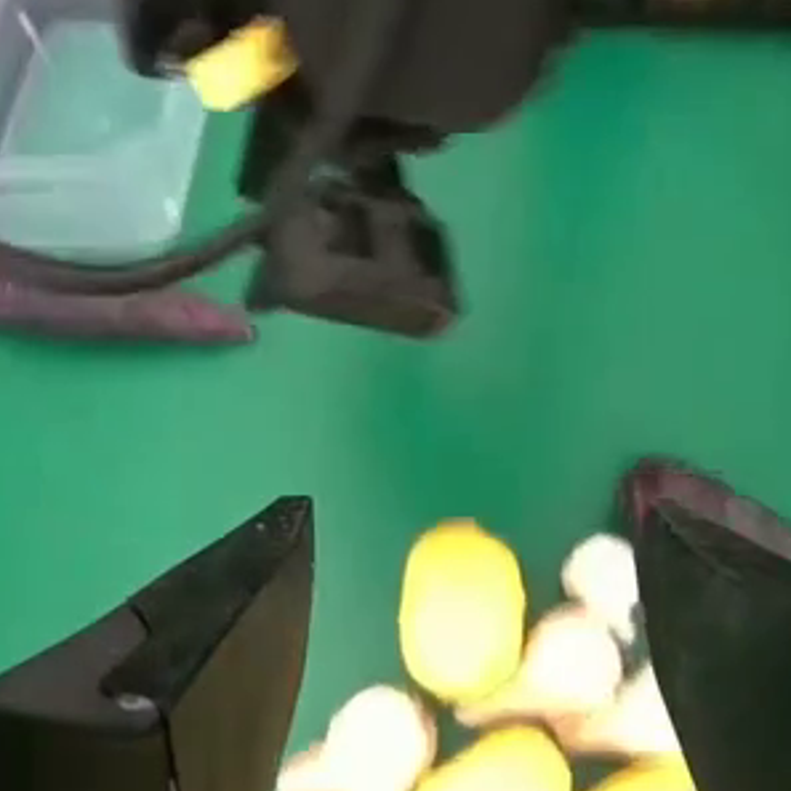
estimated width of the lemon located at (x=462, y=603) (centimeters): 5.0
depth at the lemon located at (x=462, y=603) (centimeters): 34.0
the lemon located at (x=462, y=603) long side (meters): 0.072
